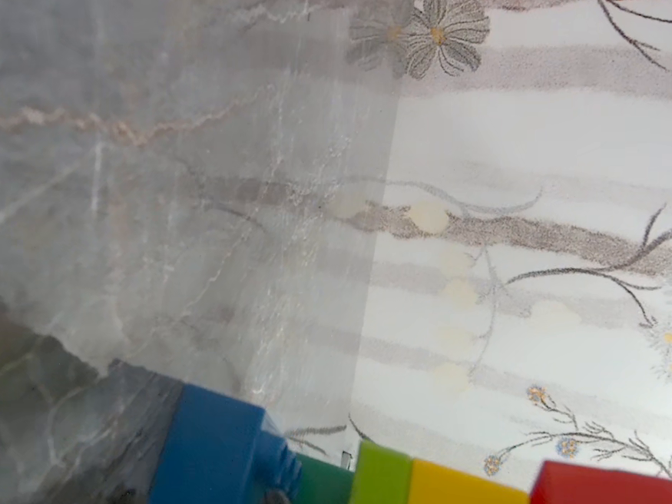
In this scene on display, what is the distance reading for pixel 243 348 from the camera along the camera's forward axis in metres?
0.155

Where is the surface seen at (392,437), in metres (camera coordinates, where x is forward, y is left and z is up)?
(0.757, -0.065, -0.235)

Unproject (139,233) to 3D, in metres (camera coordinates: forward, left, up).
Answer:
(0.082, 0.033, 0.003)

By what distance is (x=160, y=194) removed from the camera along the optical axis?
0.289 feet

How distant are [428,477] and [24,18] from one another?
0.098 meters

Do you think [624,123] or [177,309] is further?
[624,123]

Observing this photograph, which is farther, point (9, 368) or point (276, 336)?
point (276, 336)

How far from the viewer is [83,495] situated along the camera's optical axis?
0.252ft

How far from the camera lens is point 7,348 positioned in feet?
0.179

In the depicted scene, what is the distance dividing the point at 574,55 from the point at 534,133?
0.285ft

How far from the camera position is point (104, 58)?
6.5cm

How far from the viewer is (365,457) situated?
10.7 centimetres

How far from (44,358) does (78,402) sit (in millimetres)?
12

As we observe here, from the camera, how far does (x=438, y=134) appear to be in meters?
0.699

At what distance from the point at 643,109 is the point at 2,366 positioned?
2.382ft

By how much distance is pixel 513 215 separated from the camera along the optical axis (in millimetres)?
701
